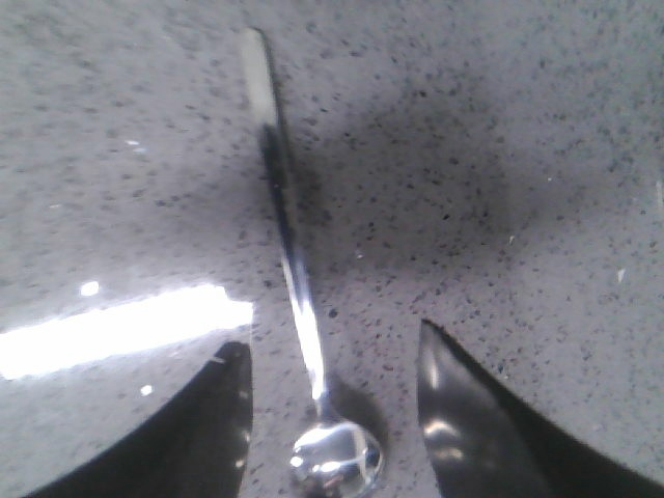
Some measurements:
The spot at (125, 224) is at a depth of eighteen centimetres.
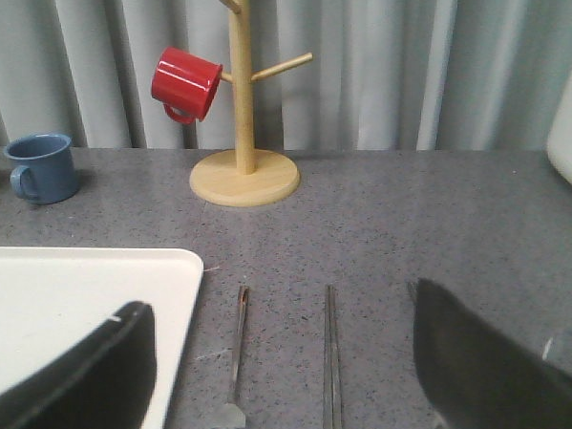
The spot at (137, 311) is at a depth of ten centimetres.
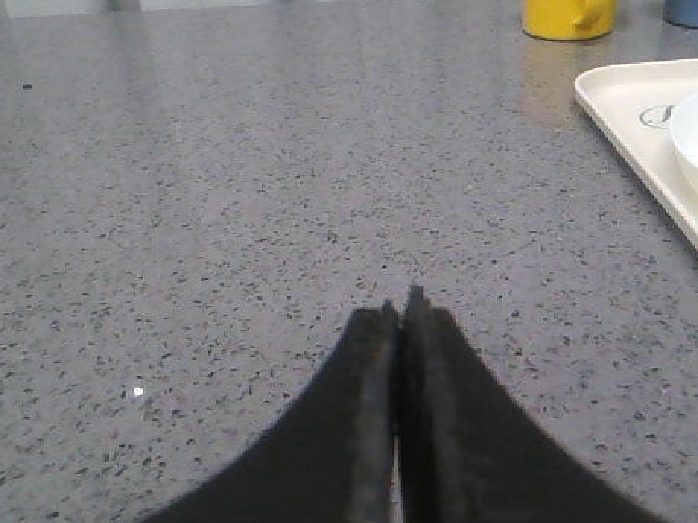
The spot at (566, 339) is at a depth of twenty-three centimetres.
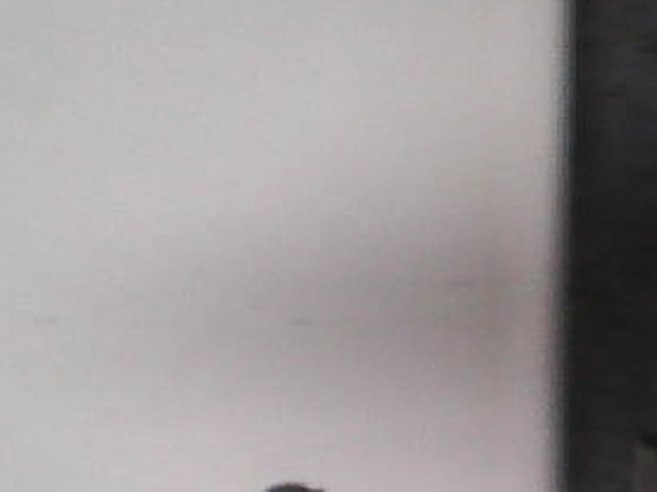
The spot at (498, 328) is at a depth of twenty centimetres.
